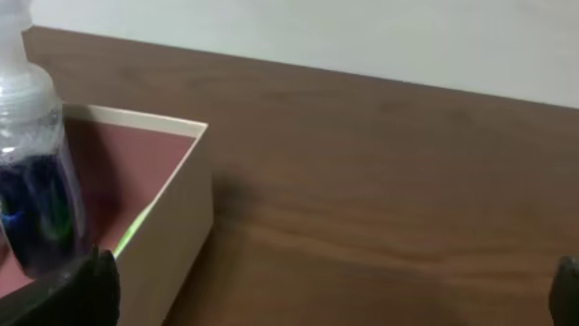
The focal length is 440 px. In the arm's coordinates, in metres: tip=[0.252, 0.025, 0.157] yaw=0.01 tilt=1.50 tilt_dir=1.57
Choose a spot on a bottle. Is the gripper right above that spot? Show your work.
Bottle: at (12, 101)
Spot straight below the gripper: below the image
Error right in the image ≈ -0.173 m
Error up in the image ≈ 0.145 m
Image right, in the arm's axes = (cos(yaw), sin(yaw)) = (cos(0.01), sin(0.01)) = (1.000, 0.010)
Image up, in the arm's axes = (-sin(yaw), cos(yaw)) = (-0.010, 1.000)
Move = error right * image right + error up * image up = -0.173 * (1.000, 0.010) + 0.145 * (-0.010, 1.000) = (-0.174, 0.143) m
Target = tip + move = (0.252, 0.025) + (-0.174, 0.143) = (0.078, 0.168) m
Length of the move = sqrt((-0.174)^2 + 0.143^2) = 0.225 m
Lined up (within 0.02 m)? 0.225 >= 0.02, so no
